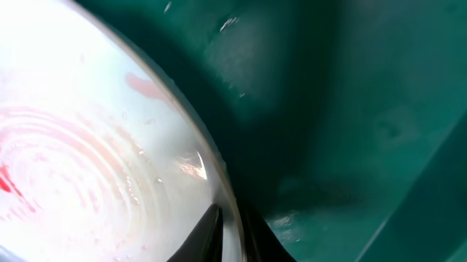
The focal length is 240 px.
Could you work out the full three-part move from my fingertips to the white plate at column 87, row 160 in centimetres?
Answer: 6.1 cm to the left, 1.8 cm up and 1.3 cm forward
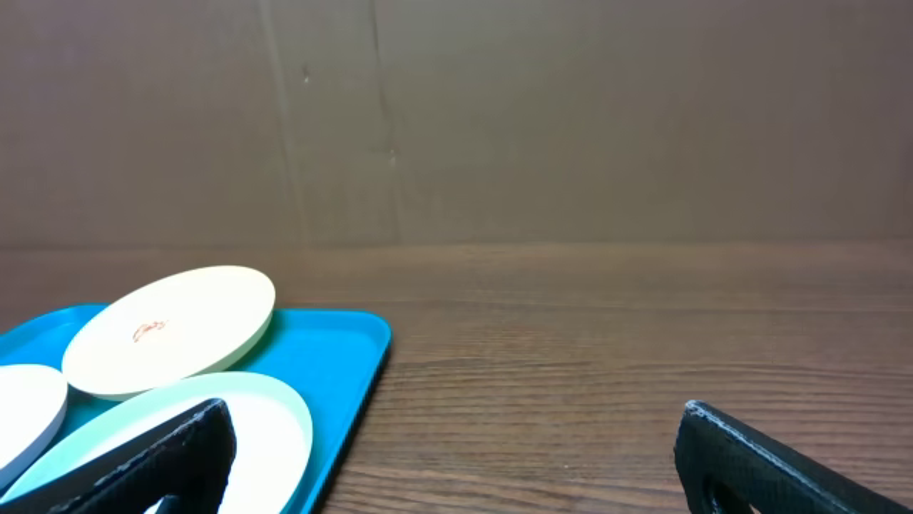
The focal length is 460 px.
Could you work out the full three-part move from my fingertips to the pale blue plate at column 271, row 439 in centimetres?
Answer: 13.1 cm to the left, 18.7 cm down and 17.4 cm forward
